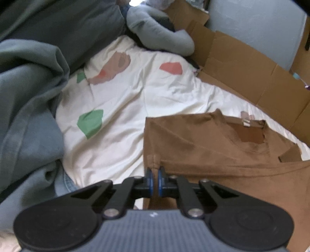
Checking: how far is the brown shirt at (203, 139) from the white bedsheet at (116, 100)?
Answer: Approximately 18.9 cm.
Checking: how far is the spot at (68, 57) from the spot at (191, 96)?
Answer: Approximately 35.6 cm.
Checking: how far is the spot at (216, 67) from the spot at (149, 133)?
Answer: Approximately 51.6 cm.
